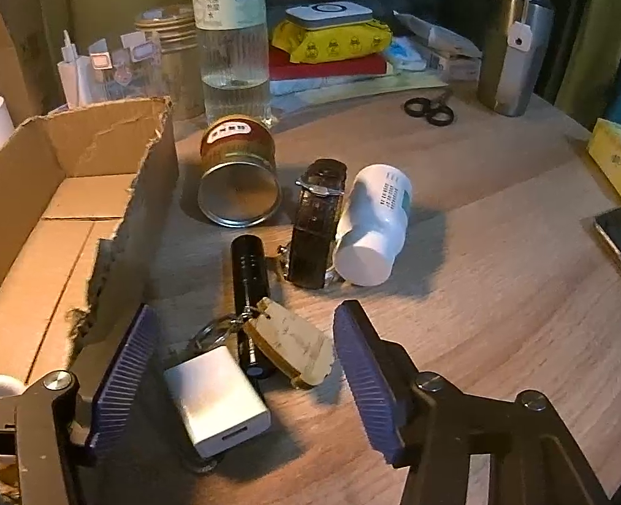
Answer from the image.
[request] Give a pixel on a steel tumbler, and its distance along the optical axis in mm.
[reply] (513, 51), 341 mm
